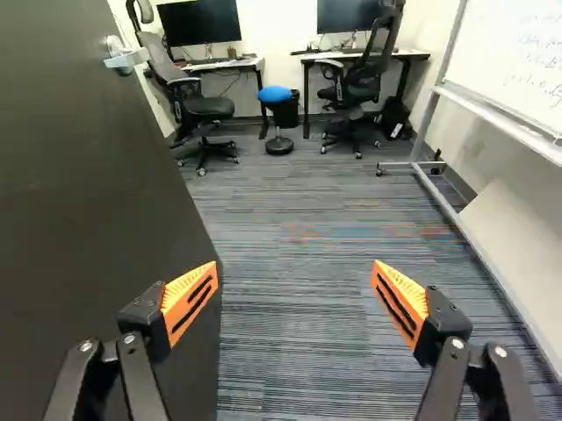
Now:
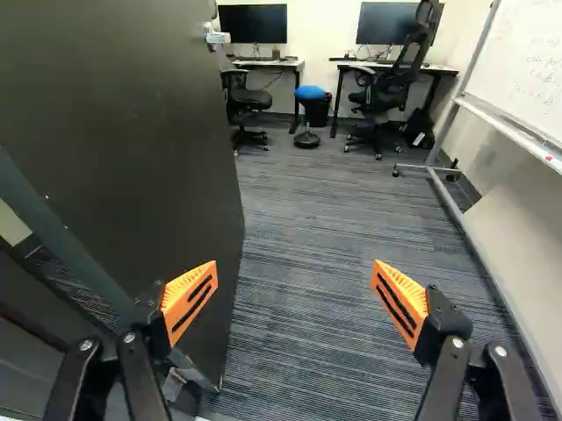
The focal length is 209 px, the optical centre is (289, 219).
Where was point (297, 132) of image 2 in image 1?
[267, 136]
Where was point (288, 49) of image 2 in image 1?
[244, 46]
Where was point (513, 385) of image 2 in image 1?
on the gripper
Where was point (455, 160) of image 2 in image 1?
[437, 150]
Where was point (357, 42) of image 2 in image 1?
[319, 31]
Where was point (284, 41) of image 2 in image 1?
[239, 38]
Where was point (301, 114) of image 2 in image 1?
[269, 116]
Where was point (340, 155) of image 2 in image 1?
[317, 158]
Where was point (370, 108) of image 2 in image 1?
[342, 104]
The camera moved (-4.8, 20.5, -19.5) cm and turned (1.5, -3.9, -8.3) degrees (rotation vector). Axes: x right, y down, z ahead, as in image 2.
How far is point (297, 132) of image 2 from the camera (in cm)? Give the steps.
Match in image 1: (267, 136)
Lens distortion: small
Without the rotation = (267, 136) rotated by (-1.5, 3.9, 8.3) degrees = (293, 141)
Shift in y = 141 - 132 = 9 px, too small to triangulate
Estimated depth ≈ 287.9 cm
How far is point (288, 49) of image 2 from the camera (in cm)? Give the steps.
Match in image 1: (244, 46)
Lens distortion: small
Without the rotation = (244, 46) rotated by (-1.5, 3.9, 8.3) degrees = (284, 53)
Shift in x = 284 - 288 = -4 px, too small to triangulate
Estimated depth ≈ 267.9 cm
